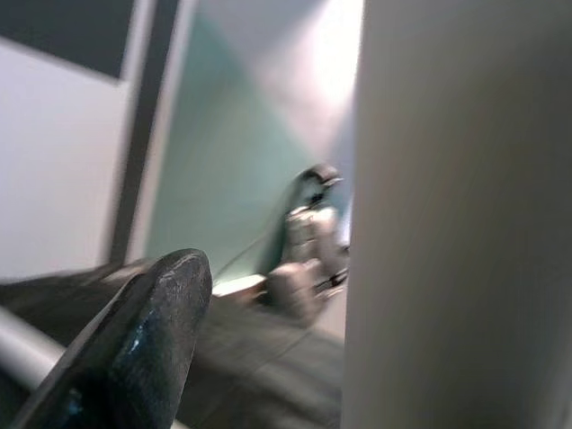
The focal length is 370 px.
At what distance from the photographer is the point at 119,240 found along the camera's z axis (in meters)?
0.747

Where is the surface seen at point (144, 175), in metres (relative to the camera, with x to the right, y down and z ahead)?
(-0.295, -0.081, 0.766)

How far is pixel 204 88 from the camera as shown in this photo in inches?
32.69

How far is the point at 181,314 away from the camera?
8.0 centimetres

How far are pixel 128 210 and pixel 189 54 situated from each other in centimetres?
35.2

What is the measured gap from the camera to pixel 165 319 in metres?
0.072

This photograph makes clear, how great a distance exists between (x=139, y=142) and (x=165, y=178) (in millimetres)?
106

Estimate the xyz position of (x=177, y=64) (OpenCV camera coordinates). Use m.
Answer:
(-0.224, -0.312, 0.757)

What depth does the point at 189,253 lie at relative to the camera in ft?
0.311

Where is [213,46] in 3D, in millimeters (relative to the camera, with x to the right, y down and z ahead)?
(-161, -377, 817)

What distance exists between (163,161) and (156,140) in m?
0.050

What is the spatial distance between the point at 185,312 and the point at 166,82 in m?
0.757

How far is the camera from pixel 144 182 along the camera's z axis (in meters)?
0.771

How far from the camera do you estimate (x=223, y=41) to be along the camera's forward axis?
2.741ft

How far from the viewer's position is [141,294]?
0.070 meters

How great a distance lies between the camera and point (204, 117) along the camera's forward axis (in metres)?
0.852

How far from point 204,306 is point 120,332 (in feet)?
0.116

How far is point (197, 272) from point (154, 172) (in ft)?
2.450
